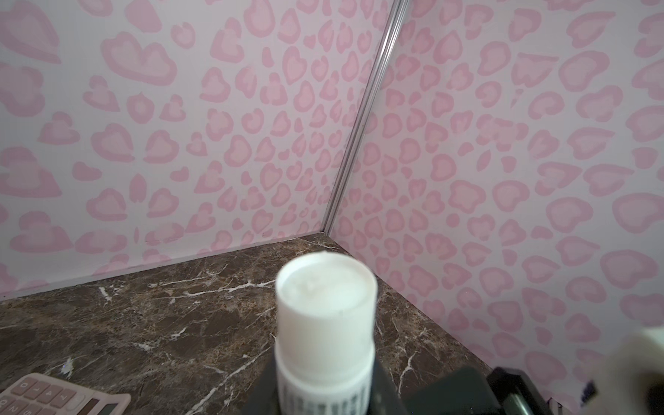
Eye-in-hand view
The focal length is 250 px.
Who's closer to the camera, the spot at (180, 398) or the spot at (115, 327)? Format: JSON
Answer: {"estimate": "spot at (180, 398)"}
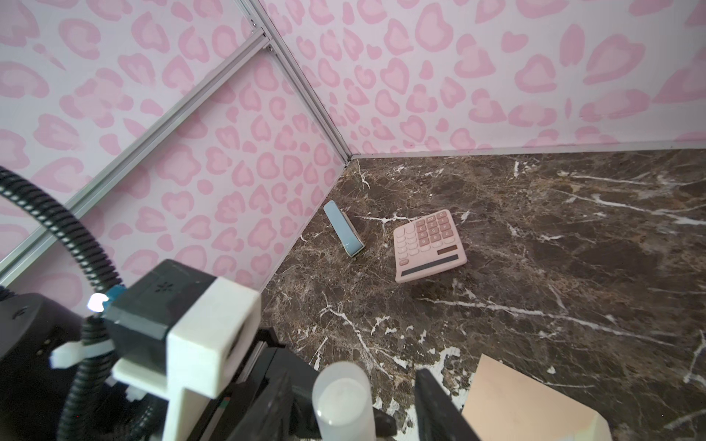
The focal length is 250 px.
Who's closer to the camera, the spot at (443, 225) or the spot at (195, 348)? Format: JSON
Answer: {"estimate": "spot at (195, 348)"}
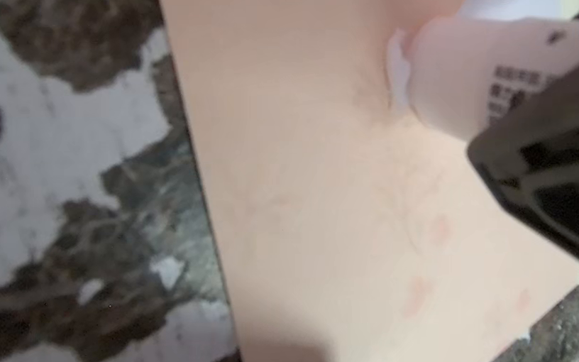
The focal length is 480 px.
Who's closer to the camera, the spot at (104, 45) or the spot at (512, 304)? Format: JSON
Answer: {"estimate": "spot at (104, 45)"}
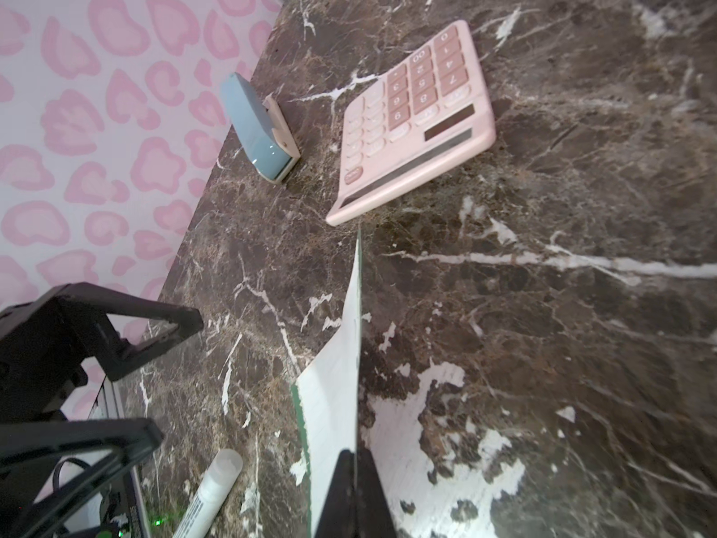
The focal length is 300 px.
Who's closer to the camera, the spot at (442, 445) or the spot at (147, 239)? Format: JSON
Answer: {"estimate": "spot at (442, 445)"}
